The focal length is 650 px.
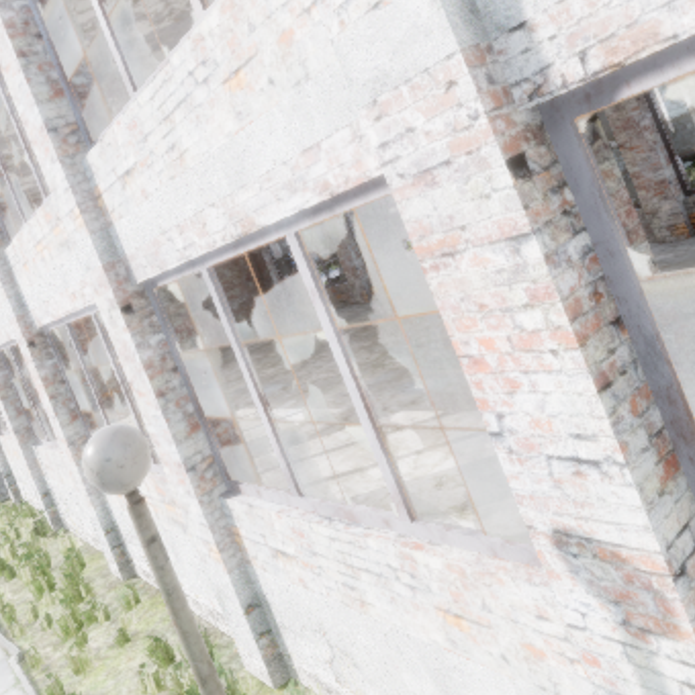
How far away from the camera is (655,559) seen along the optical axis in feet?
9.17

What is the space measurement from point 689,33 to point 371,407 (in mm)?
2819

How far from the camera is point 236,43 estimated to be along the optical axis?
11.5ft

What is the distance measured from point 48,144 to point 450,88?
4.72 m

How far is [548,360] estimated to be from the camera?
272 cm

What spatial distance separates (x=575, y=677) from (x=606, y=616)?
0.83 meters

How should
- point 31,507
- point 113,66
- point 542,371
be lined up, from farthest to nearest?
1. point 31,507
2. point 113,66
3. point 542,371

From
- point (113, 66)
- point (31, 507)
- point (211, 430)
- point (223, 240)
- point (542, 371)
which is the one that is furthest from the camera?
point (31, 507)

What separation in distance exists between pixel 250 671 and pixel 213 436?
99.7 inches

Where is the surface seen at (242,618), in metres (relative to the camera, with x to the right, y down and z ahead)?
(-1.07, 2.57, 6.72)

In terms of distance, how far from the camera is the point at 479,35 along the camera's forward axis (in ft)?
7.99

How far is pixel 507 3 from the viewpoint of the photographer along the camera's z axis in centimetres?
236

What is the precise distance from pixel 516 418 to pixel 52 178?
512cm

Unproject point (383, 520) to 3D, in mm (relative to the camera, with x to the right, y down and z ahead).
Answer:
(203, 1123, 4713)

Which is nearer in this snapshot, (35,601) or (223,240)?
(223,240)

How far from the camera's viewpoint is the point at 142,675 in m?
7.34

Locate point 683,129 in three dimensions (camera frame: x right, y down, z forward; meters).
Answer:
(14.80, -9.94, 30.36)

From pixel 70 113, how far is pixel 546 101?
16.1 feet

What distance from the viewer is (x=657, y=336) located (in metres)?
2.73

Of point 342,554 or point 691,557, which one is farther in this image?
point 342,554

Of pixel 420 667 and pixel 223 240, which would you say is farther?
pixel 420 667

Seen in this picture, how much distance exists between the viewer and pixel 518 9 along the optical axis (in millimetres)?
2349

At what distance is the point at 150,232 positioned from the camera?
17.5ft
